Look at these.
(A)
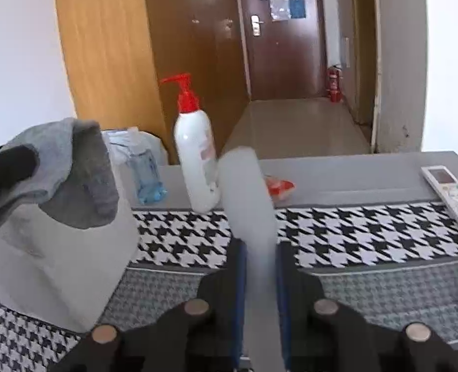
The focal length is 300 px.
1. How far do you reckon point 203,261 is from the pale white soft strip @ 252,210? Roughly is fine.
25 cm
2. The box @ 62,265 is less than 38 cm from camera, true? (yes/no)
Yes
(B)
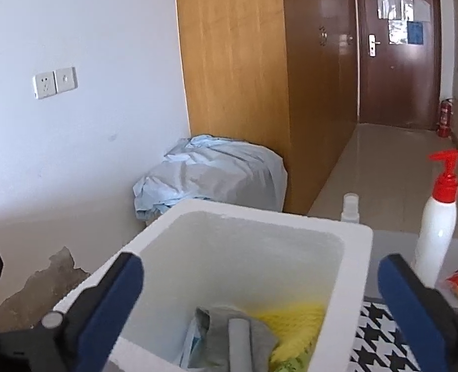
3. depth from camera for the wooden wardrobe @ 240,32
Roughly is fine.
128 cm
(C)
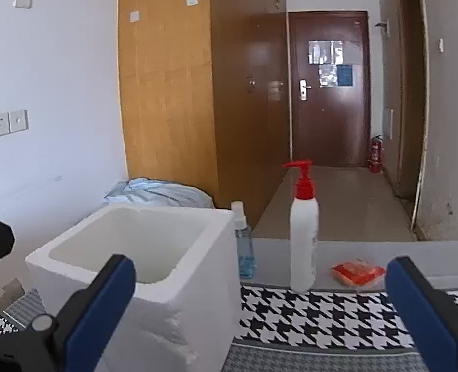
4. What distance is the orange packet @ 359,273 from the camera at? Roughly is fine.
42 cm
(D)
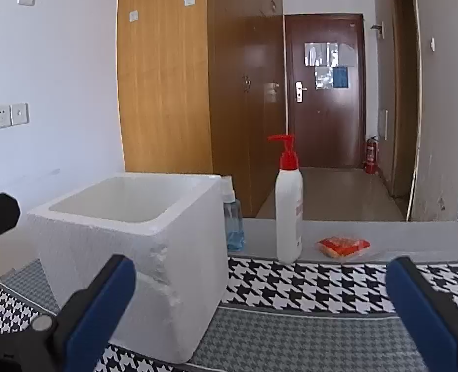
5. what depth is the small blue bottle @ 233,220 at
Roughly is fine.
51 cm
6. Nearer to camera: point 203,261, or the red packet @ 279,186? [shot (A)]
Point 203,261
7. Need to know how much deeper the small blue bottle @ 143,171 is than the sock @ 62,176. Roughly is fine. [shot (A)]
33 cm
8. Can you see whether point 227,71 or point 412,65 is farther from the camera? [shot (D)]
Point 412,65
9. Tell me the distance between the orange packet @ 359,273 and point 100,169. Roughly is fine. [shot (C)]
144 cm
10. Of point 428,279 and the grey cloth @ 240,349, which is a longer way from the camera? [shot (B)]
Point 428,279
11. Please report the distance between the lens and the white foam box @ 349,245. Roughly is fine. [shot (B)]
20 cm
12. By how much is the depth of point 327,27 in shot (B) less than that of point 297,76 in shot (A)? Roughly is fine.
178 cm
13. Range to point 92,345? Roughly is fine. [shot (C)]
8 cm
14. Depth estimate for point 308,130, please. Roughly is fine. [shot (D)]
378 cm
